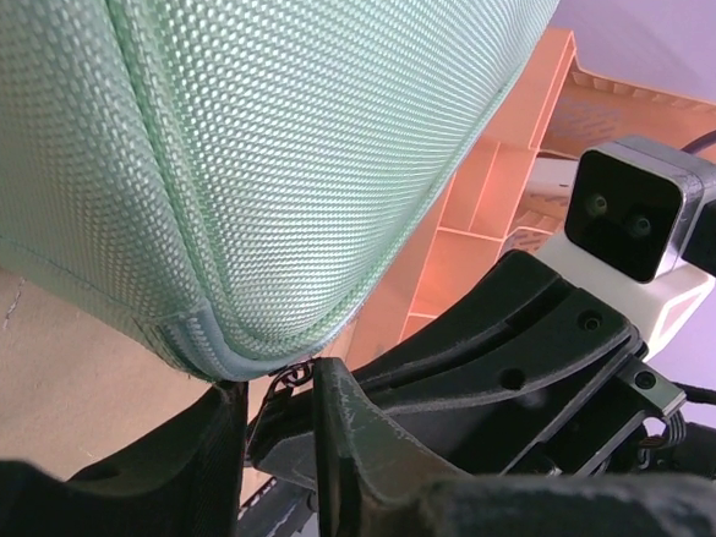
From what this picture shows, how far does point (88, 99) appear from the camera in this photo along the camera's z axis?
2.47 inches

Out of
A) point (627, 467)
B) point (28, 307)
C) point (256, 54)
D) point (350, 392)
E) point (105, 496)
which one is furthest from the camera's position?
point (627, 467)

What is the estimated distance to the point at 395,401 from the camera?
0.508 feet

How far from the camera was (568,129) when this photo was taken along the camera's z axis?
66.6 centimetres

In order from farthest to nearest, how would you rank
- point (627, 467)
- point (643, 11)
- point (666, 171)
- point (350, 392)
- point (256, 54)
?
point (643, 11) → point (627, 467) → point (666, 171) → point (350, 392) → point (256, 54)

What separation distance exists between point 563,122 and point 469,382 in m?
0.587

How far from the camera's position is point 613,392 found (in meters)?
0.183

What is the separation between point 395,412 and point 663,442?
0.131 m

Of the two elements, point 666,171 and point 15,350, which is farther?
point 666,171

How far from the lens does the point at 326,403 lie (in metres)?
0.112

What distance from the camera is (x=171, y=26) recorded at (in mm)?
63

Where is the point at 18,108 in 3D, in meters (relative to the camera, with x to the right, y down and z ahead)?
(-0.044, -0.021, 0.065)

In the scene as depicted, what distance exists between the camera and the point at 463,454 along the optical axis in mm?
179

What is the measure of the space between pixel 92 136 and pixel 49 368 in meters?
0.140

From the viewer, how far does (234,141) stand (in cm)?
7.8

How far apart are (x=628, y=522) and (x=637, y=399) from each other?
165 mm

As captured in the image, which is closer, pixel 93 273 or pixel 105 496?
pixel 105 496

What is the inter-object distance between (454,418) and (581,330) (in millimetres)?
50

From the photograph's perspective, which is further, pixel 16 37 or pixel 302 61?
pixel 302 61

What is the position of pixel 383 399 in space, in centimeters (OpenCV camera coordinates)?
(0.7, 3.9, 15.5)

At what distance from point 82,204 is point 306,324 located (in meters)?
0.059

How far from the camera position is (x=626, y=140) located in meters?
0.201

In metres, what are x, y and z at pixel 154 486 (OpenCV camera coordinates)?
(-0.025, 0.027, 0.062)
